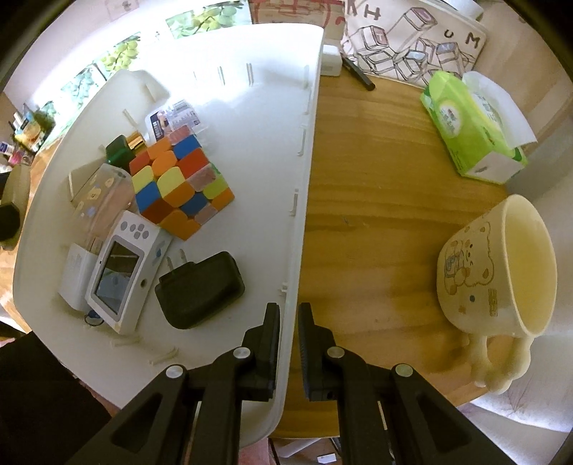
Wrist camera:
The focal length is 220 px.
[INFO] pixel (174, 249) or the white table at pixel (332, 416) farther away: Not in frame
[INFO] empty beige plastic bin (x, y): Not found
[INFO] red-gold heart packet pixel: No red-gold heart packet visible
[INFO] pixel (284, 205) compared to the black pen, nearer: Pixel (284, 205)
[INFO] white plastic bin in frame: Yes
